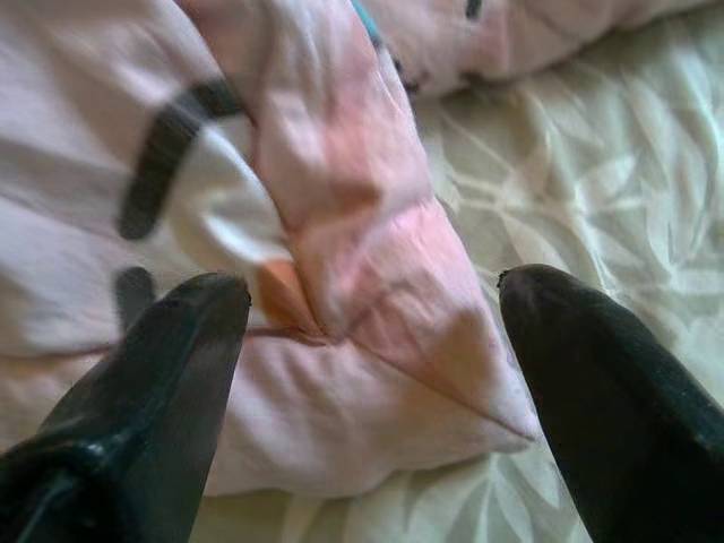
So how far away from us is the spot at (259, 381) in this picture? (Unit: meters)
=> 0.11 m
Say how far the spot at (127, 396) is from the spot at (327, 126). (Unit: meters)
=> 0.07 m
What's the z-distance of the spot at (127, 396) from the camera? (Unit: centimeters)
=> 6 cm
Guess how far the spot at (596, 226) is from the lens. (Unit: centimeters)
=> 15 cm
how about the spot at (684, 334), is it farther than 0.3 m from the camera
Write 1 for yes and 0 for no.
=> 0
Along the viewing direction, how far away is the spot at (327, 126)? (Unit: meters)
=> 0.11 m
